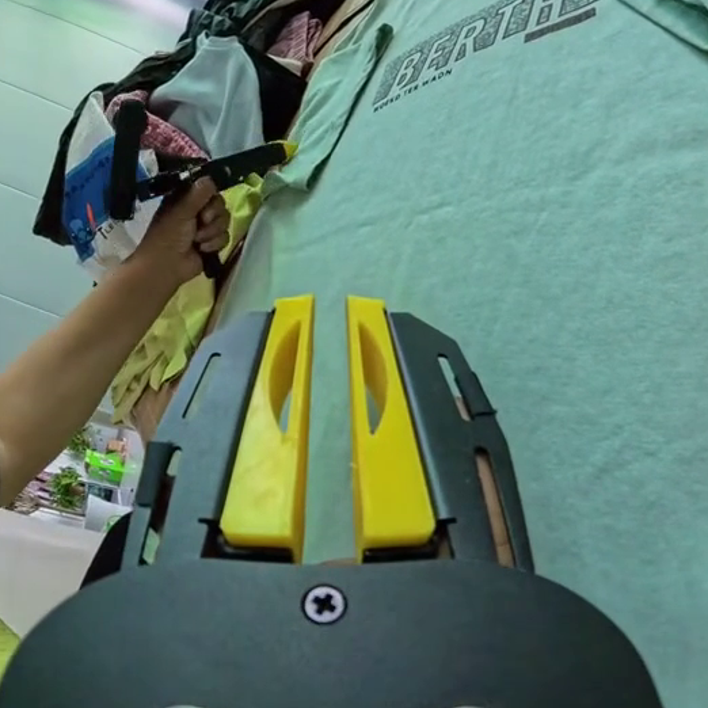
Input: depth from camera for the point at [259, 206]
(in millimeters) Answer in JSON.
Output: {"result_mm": 473}
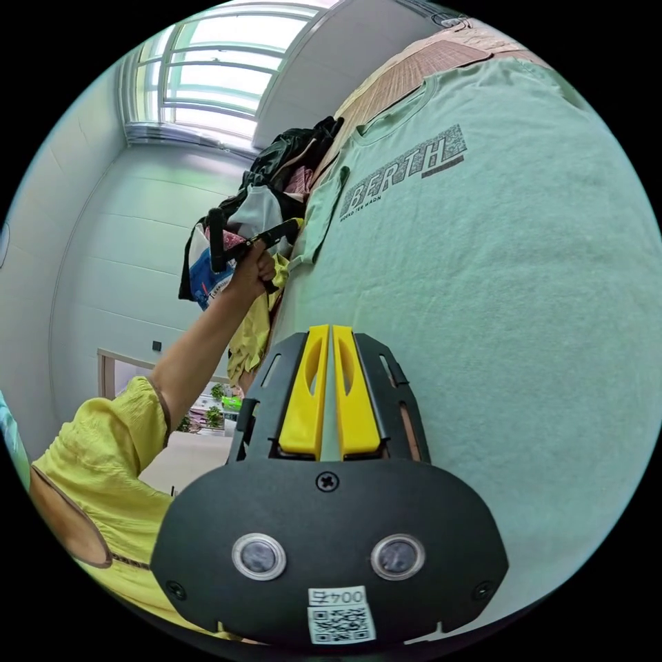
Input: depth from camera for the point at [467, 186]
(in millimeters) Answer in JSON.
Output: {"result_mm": 106}
